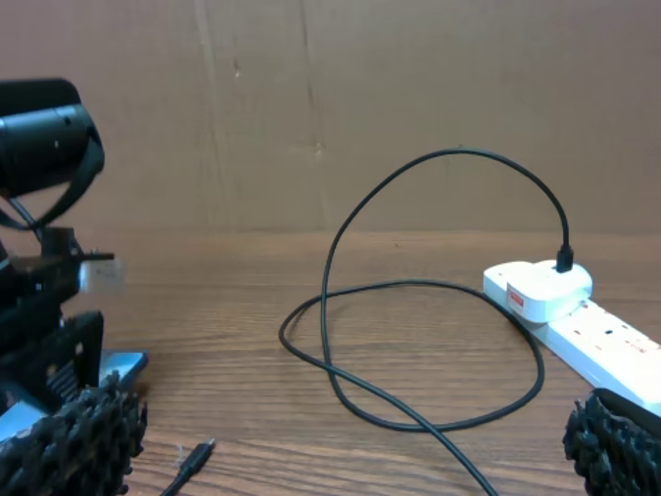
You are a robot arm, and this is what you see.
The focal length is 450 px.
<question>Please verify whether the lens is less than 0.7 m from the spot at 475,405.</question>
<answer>yep</answer>
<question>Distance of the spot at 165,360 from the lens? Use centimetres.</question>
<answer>It's roughly 42.1 cm from the lens.</answer>
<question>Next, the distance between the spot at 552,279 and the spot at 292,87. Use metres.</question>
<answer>I'd say 0.399 m.</answer>
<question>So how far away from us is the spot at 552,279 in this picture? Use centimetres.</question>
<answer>The depth is 36.3 cm.</answer>
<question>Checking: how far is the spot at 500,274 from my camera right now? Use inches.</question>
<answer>Maybe 16.7 in.</answer>
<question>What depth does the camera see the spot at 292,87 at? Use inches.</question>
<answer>It's roughly 23.0 in from the lens.</answer>
